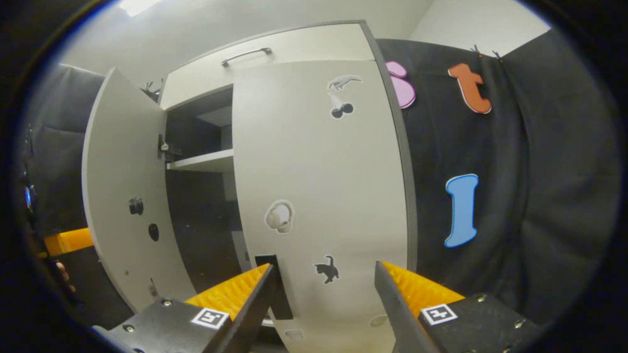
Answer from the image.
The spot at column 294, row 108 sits 31.3 cm from the camera.
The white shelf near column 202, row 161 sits 39.9 cm from the camera.
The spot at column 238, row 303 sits 8.4 cm from the camera.
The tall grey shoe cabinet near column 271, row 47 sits 34.9 cm from the camera.
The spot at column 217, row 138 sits 64.5 cm from the camera.
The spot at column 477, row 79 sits 54.4 cm from the camera.
